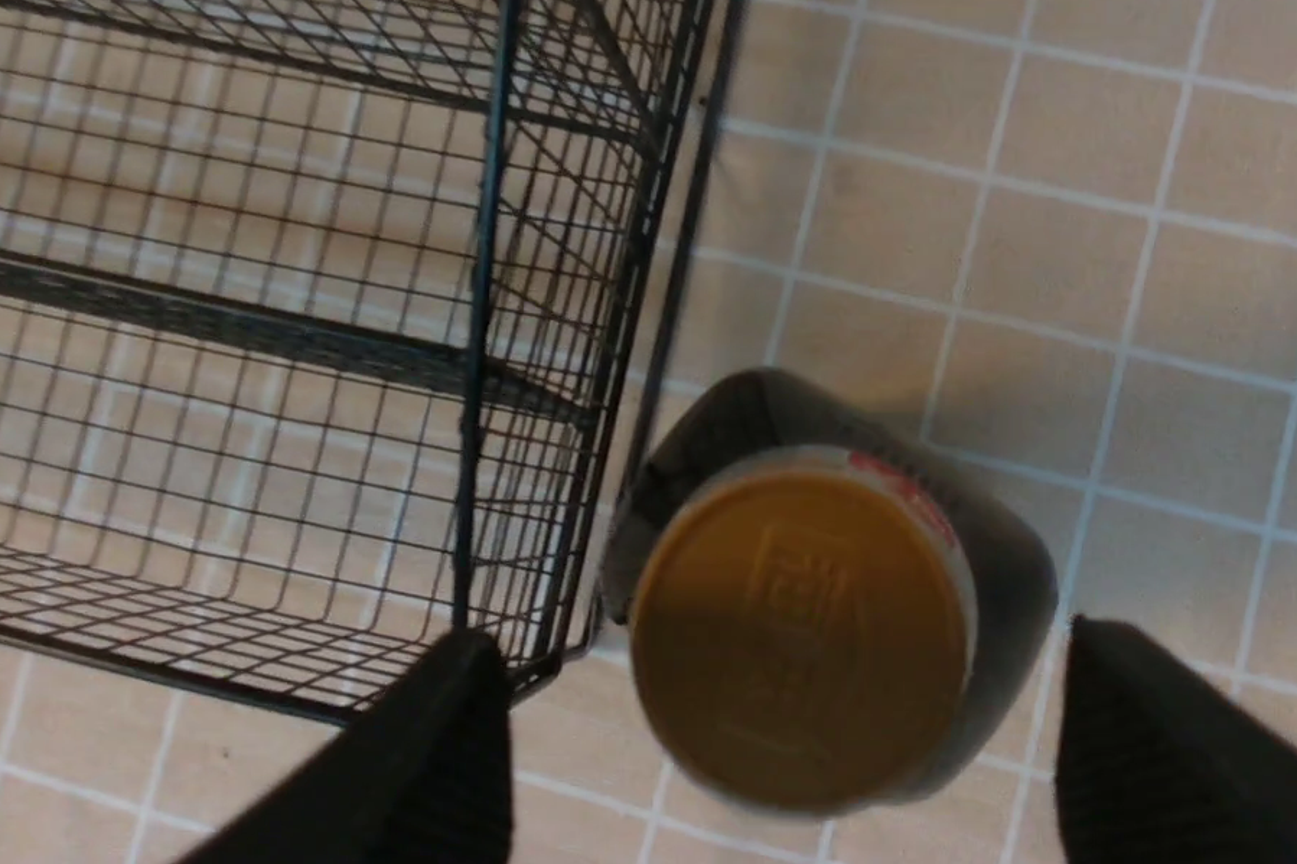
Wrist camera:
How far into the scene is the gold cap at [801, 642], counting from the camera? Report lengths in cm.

I'd say 12.5 cm.

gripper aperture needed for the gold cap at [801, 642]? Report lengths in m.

I'd say 0.032 m.

